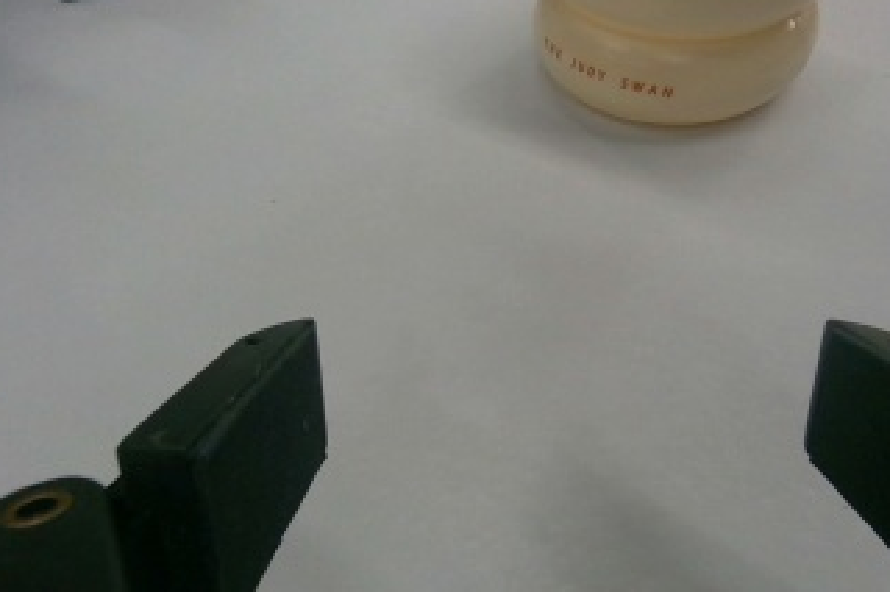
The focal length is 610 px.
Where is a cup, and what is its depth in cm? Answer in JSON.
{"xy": [677, 48], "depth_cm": 19.0}
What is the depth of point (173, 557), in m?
0.065
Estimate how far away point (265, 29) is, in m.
0.276
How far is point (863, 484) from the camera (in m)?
0.086
